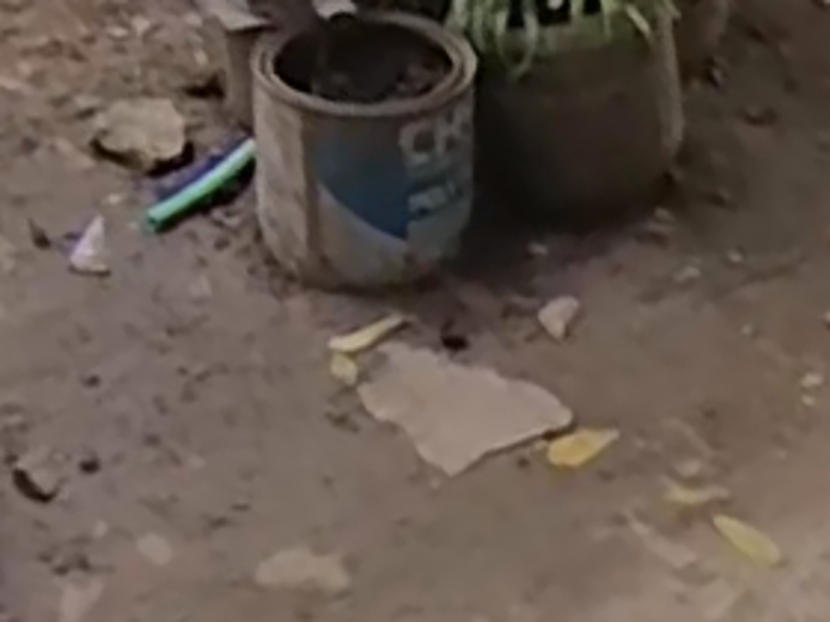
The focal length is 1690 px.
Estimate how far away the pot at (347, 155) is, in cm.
121.8
